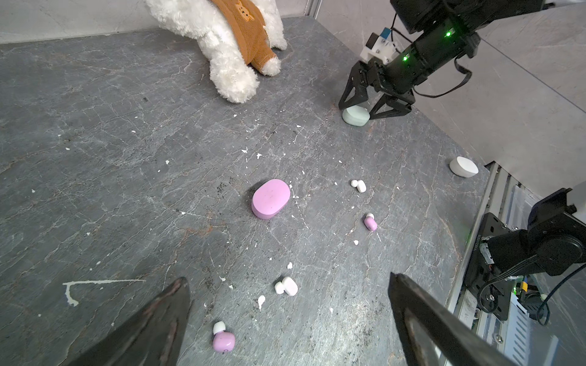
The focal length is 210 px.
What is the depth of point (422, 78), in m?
0.337
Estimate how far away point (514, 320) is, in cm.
33.0
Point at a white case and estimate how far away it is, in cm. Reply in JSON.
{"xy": [463, 166], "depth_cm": 47.1}
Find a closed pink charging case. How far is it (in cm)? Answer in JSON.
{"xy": [271, 197], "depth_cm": 28.5}
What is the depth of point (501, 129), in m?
0.536
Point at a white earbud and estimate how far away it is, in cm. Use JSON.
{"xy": [287, 286], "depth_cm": 24.7}
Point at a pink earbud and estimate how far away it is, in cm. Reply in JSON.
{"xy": [223, 339], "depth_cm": 20.5}
